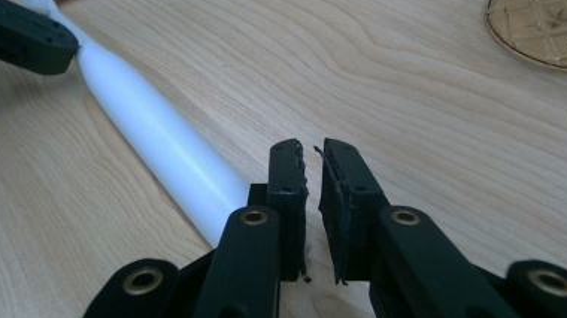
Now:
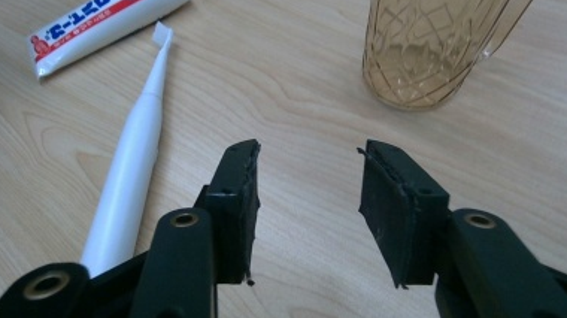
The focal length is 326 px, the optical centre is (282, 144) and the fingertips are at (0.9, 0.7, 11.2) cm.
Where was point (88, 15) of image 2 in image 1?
out of view
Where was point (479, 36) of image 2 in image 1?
out of view
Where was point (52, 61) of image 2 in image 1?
out of view
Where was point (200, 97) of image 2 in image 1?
[251, 35]
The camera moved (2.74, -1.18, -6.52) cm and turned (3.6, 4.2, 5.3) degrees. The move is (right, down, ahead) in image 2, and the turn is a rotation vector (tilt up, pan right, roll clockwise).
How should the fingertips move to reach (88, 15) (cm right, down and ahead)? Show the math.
In image 1: out of view, so can't triangulate
Depth ≈ 27.6 cm
Right of the camera ≈ -16.6 cm
Down from the camera ≈ -11.0 cm
From the fingertips = (right, down, depth) - fingertips = (-16.6, -11.0, 27.6) - (0.9, 0.7, 11.2) = (-17.5, -11.7, 16.4) cm
If I closed now, would that point be between the fingertips? no
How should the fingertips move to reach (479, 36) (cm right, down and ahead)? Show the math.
In image 1: out of view, so can't triangulate
Depth ≈ 18.5 cm
Right of the camera = (x - centre x) × depth / focal length = (479 - 282) × 18.5 / 326 = 11.2 cm
Down from the camera = (y - centre y) × depth / focal length = (36 - 144) × 18.5 / 326 = -6.1 cm
From the fingertips = (right, down, depth) - fingertips = (11.2, -6.1, 18.5) - (0.9, 0.7, 11.2) = (10.3, -6.8, 7.3) cm
If I closed now, would that point be between the fingertips? no
